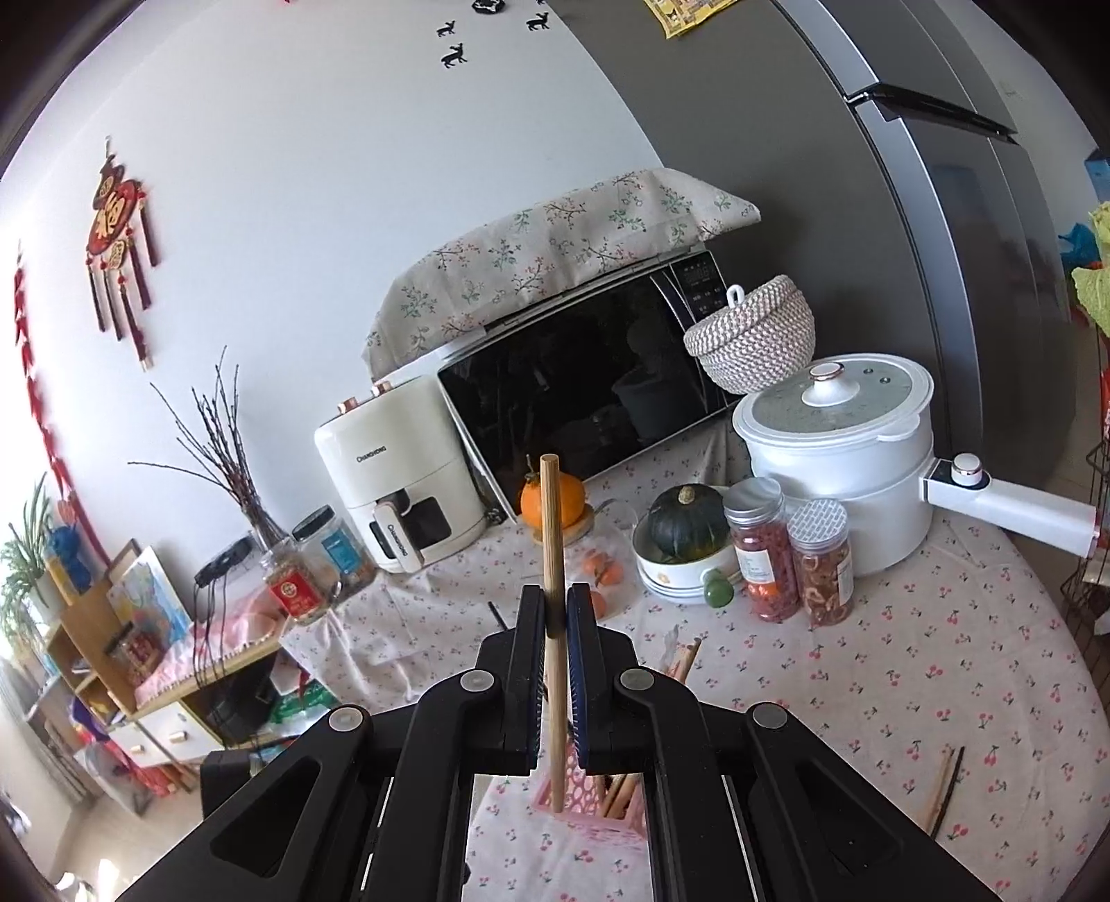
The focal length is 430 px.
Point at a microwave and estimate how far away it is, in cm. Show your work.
Pixel: (587, 377)
Opposite edges: (562, 293), (632, 456)
Span in pixels = sqrt((632 - 562)^2 + (456 - 293)^2) = 177 px
Real span ≈ 25.8 cm
Distance from the camera = focal length * real span / span in pixels = 430 * 25.8 / 177 = 62.7 cm
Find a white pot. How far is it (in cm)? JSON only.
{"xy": [846, 430], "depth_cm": 30.8}
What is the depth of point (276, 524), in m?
0.843
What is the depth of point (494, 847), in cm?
29.1
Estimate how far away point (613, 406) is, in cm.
60.7
